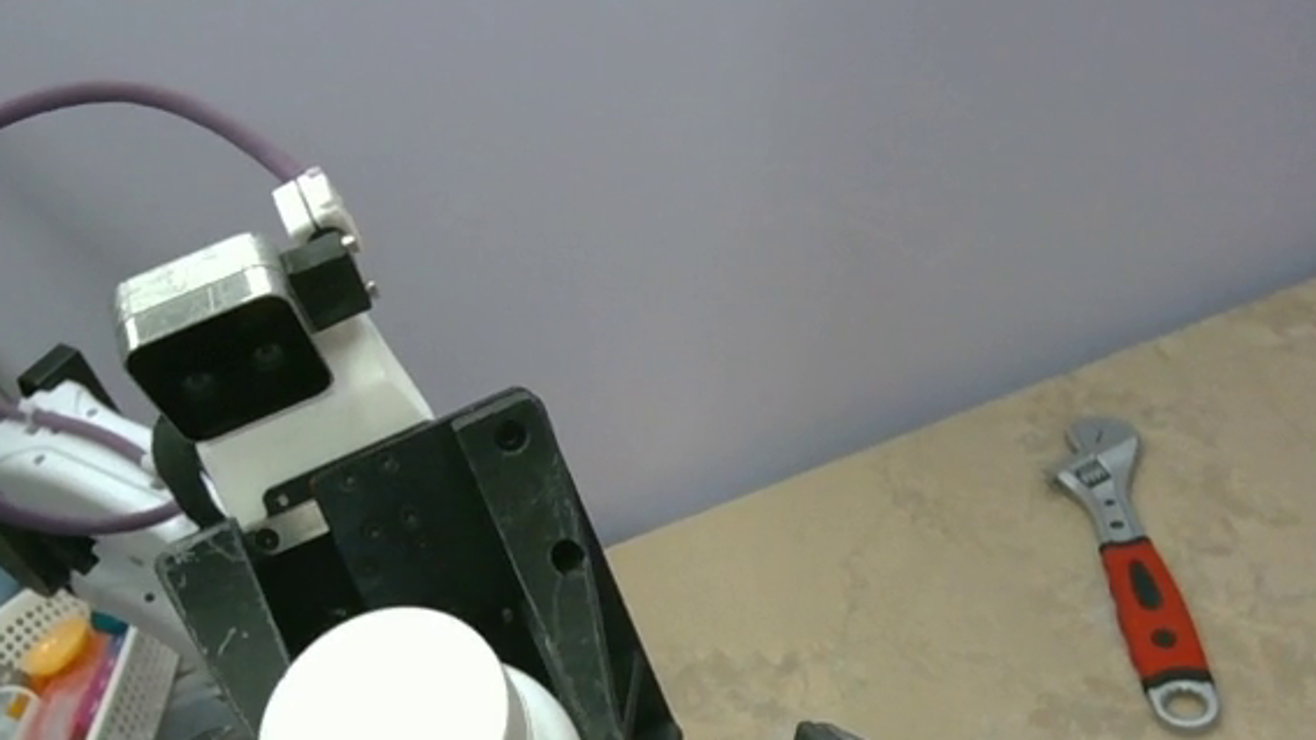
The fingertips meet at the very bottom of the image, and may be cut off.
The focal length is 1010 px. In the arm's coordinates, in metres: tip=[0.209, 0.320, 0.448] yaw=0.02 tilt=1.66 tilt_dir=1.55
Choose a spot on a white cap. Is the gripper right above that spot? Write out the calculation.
White cap: pixel (393, 724)
Going straight down, the gripper lands at: (514, 713)
Gap right in the picture ≈ -0.017 m
Gap up in the picture ≈ 0.000 m
Picture right, in the arm's axes = (cos(yaw), sin(yaw)) = (cos(0.02), sin(0.02)) = (1.000, 0.020)
Picture up, in the arm's axes = (-sin(yaw), cos(yaw)) = (-0.020, 1.000)
Move = gap right · picture right + gap up · picture up = -0.017 · (1.000, 0.020) + 0.000 · (-0.020, 1.000) = (-0.017, 0.000) m
New position = tip + move = (0.209, 0.320) + (-0.017, 0.000) = (0.192, 0.320) m
Distance to move = √((-0.017)² + 0.000²) = 0.017 m
Lined up (within 0.02 m)? 0.017 < 0.02, so yes
